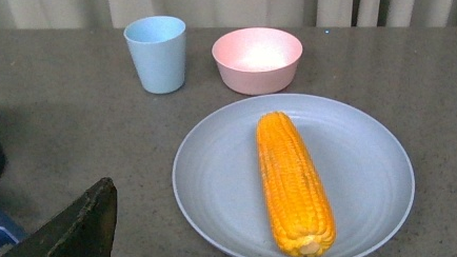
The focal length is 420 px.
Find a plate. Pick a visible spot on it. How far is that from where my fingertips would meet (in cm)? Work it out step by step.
Where the fingertips would meet: pixel (287, 187), depth ≈ 10.0 cm
Plate: pixel (362, 162), depth ≈ 42.1 cm
Ahead = object depth - fingertip depth = 42.1 - 10.0 = 32.1 cm
Right of the fingertips ≈ 10.1 cm
Down from the fingertips ≈ 4.7 cm
Total distance = √(ahead² + right² + down²) = √(32.1² + 10.1² + 4.7²) = 34.0 cm
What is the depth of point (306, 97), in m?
0.482
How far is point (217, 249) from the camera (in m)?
0.350
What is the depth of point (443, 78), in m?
0.572
